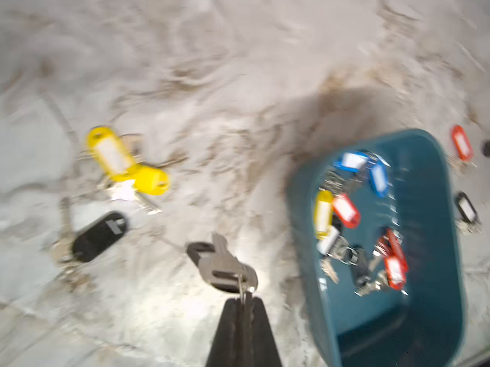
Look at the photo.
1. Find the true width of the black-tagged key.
About 2.4 cm
